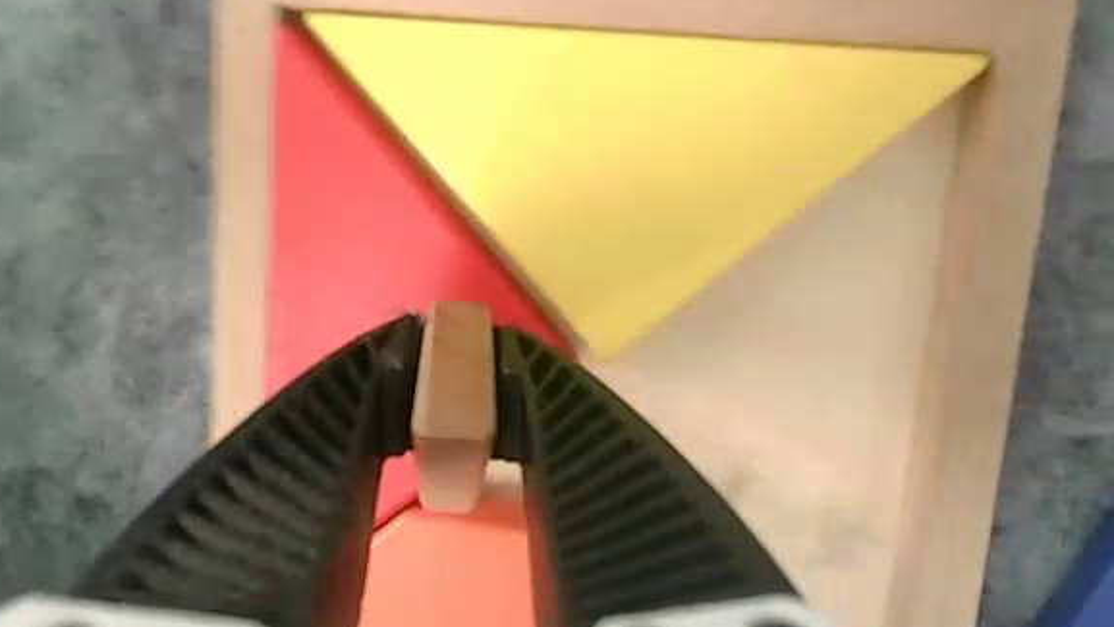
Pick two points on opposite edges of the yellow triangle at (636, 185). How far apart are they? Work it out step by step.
Real size ~ 4.5 cm
Edges: (626, 342), (646, 35)
Size in the image = sqrt((646 - 626)**2 + (342 - 35)**2) = 308 px
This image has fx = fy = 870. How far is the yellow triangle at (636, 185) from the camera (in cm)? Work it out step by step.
Depth = focal length * real size / size in the image = 870 * 4.5 / 308 = 12.7 cm
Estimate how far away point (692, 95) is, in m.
0.125
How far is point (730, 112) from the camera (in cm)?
12.5
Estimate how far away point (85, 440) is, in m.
0.155
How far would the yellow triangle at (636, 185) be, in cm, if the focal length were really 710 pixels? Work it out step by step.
Depth = focal length * real size / size in the image = 710 * 4.5 / 308 = 10.4 cm
